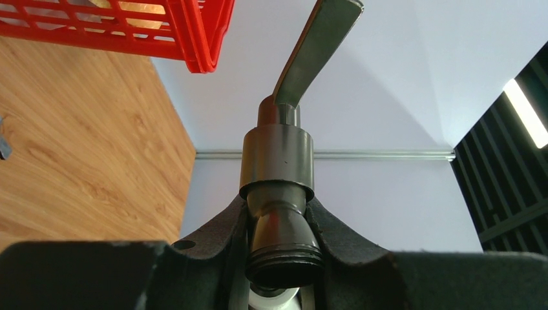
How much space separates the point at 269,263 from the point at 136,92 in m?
0.613

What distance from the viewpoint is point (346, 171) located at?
100.2 cm

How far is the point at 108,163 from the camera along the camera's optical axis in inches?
19.64

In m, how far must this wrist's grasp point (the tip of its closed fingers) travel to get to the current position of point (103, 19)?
0.256

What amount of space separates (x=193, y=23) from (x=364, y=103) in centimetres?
65.5

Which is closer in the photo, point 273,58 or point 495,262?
point 495,262

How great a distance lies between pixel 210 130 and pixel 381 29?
1.919 feet

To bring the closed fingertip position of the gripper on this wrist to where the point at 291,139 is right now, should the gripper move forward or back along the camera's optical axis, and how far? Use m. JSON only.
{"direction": "back", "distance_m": 0.037}

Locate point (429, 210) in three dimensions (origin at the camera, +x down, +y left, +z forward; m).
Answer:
(0.176, -0.495, 0.914)

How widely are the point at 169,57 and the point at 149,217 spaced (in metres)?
0.475

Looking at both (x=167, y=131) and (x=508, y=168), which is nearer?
(x=167, y=131)

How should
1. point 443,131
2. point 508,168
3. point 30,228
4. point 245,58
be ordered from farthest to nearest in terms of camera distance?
point 508,168 > point 443,131 > point 245,58 > point 30,228

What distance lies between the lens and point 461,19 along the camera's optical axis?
593mm

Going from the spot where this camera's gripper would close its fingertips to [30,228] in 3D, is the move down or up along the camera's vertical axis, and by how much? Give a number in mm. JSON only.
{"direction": "down", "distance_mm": 72}

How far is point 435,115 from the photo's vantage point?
0.850 metres

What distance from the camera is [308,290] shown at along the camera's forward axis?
0.316ft

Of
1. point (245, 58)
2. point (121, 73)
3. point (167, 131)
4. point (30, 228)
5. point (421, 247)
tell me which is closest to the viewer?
point (30, 228)

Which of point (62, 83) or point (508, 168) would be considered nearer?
point (62, 83)

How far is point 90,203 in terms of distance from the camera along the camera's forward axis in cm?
45.3

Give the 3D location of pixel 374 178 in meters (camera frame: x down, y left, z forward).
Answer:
(0.074, -0.336, 0.984)

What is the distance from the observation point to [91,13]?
258 millimetres

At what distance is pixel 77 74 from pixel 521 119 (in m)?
2.579

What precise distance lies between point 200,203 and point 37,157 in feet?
2.022

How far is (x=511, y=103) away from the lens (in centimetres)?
212.7

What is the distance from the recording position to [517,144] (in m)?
2.041

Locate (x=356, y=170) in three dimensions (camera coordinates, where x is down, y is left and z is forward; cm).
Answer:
(4.5, -27.8, 100.3)

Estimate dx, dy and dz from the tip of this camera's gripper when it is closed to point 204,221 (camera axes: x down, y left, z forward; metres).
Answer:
(0.191, 0.243, 0.765)
